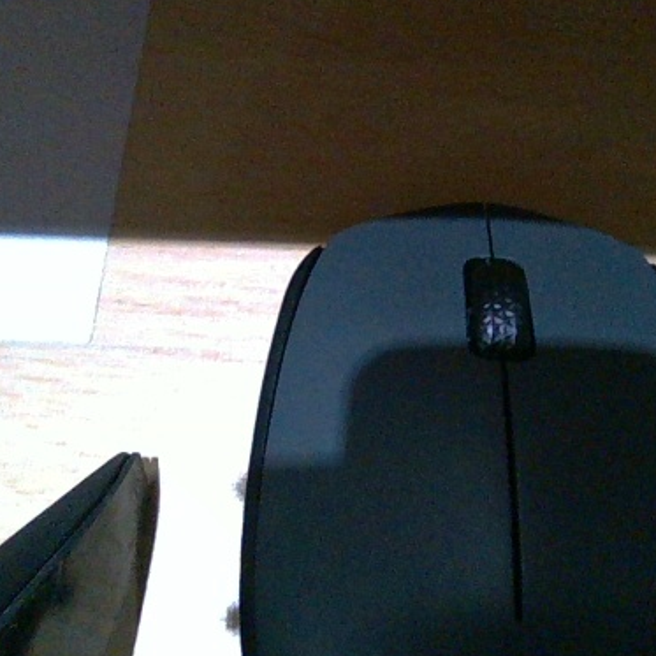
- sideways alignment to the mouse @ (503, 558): right by 0.8 centimeters
